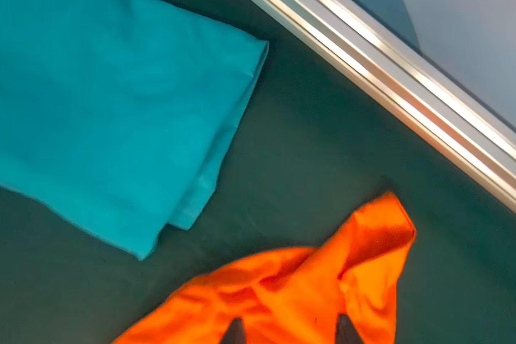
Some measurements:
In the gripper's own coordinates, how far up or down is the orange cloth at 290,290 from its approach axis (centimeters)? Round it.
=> down by 11 centimeters
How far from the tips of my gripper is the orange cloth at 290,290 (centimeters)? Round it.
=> 15 centimeters
